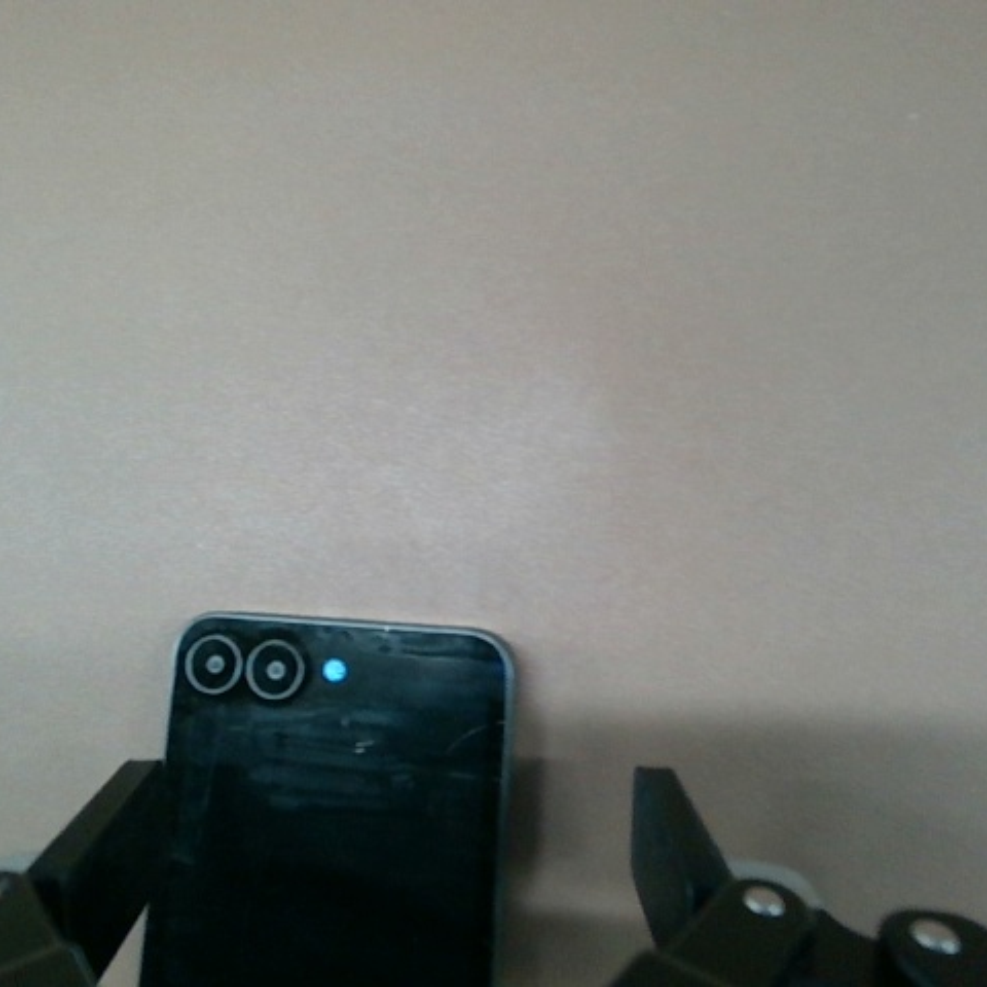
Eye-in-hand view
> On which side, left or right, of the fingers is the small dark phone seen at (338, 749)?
left
